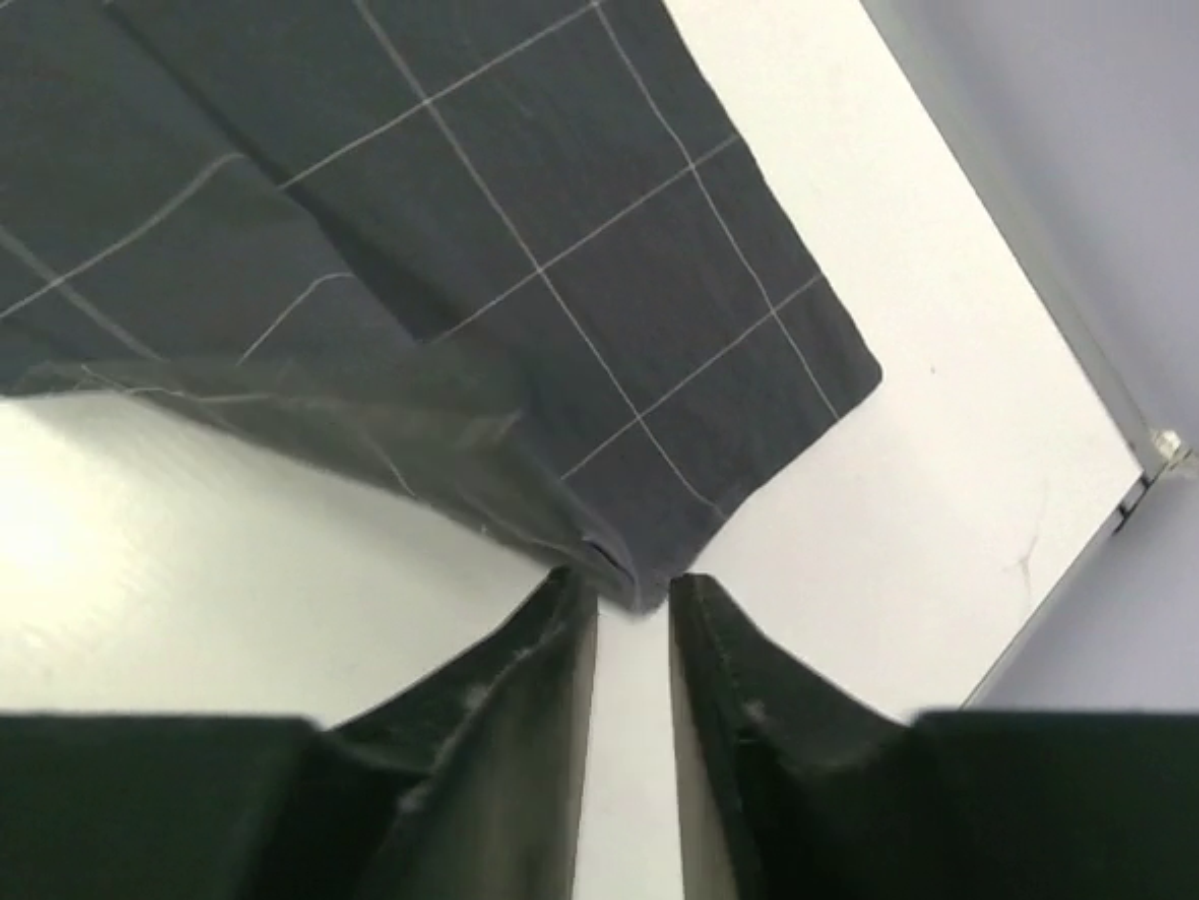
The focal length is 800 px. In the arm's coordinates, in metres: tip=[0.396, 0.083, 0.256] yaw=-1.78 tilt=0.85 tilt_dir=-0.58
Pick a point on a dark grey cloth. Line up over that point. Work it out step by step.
Dark grey cloth: pixel (376, 234)
Going straight down, the gripper lands at: (439, 476)
Gap right in the picture ≈ -0.026 m
Gap up in the picture ≈ 0.110 m
Picture right, in the arm's axes = (cos(yaw), sin(yaw)) = (cos(-1.78), sin(-1.78)) = (-0.208, -0.978)
Picture up, in the arm's axes = (-sin(yaw), cos(yaw)) = (0.978, -0.208)
Move = gap right × picture right + gap up × picture up = -0.026 × (-0.208, -0.978) + 0.110 × (0.978, -0.208) = (0.113, 0.003) m
New position = tip + move = (0.396, 0.083) + (0.113, 0.003) = (0.509, 0.086) m
Length of the move = √(0.113² + 0.003²) = 0.113 m
Lined up before the move (within 0.02 m)? 0.113 ≥ 0.02, so no
